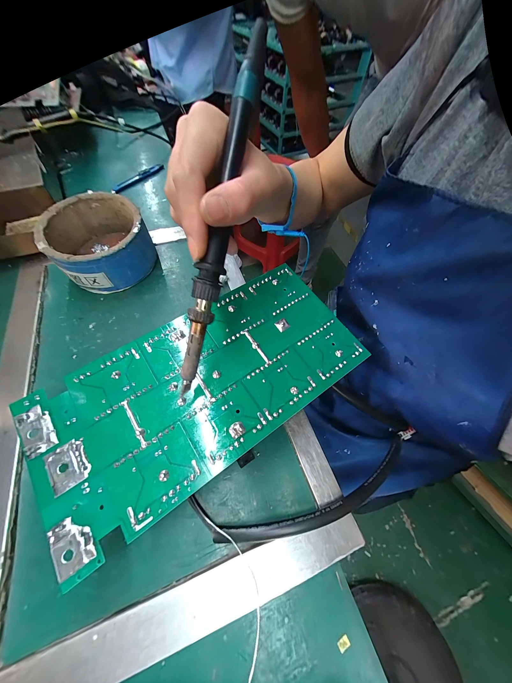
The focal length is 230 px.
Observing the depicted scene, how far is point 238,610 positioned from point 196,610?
3.0 cm

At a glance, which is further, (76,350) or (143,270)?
(143,270)

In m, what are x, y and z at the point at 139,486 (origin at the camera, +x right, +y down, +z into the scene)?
(-0.085, 0.106, 0.166)

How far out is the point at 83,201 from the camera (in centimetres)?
30.6

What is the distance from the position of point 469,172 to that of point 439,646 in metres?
1.178

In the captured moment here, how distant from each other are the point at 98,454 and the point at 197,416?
77 mm

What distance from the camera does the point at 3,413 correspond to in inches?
8.84

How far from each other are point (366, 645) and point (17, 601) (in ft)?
0.817

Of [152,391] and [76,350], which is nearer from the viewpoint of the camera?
[152,391]

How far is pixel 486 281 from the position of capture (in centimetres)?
15.3

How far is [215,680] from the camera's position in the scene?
0.148 meters

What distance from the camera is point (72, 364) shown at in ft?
0.857

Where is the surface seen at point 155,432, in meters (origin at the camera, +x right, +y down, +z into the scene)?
(-0.080, 0.073, 0.181)

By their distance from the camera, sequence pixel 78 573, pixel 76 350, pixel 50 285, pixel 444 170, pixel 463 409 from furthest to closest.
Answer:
pixel 50 285 → pixel 76 350 → pixel 463 409 → pixel 444 170 → pixel 78 573

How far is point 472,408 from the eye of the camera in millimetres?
184

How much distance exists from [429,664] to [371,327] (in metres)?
1.043

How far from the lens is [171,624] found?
0.156 meters

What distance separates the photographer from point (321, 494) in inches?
7.84

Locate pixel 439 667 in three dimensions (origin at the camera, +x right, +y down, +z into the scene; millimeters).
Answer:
(505, 898, 624)

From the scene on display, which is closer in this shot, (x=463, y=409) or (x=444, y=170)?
(x=444, y=170)

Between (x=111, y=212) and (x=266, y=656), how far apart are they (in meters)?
0.490

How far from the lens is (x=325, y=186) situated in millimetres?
323

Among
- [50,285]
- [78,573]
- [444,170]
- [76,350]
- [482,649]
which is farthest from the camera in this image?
[482,649]
